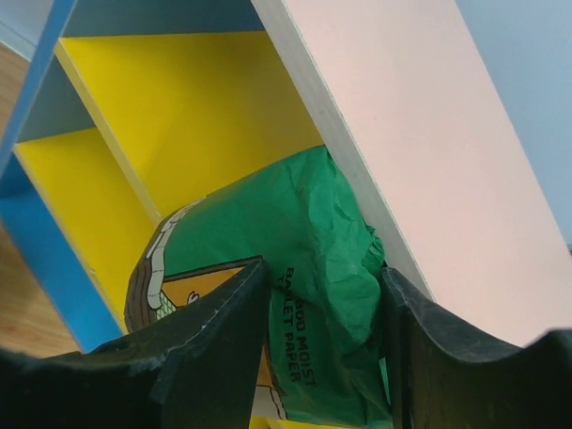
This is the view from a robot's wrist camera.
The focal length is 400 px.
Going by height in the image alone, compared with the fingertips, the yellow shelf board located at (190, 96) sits higher.
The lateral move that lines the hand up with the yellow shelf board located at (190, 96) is 86 mm left.
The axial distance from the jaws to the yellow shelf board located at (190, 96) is 136 mm.
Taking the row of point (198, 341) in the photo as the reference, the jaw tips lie above it.
